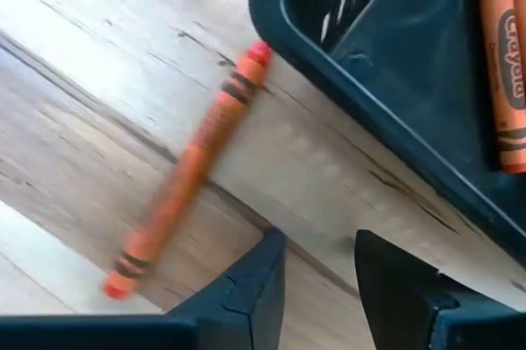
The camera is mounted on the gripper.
Q: Viewing the camera frame through a mirror by mistake, on which side of the gripper would the orange-red crayon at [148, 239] seem to be, left or right?
A: Right
Q: In the unaltered camera image, is the orange-red crayon to the left or right of the gripper?
A: Left
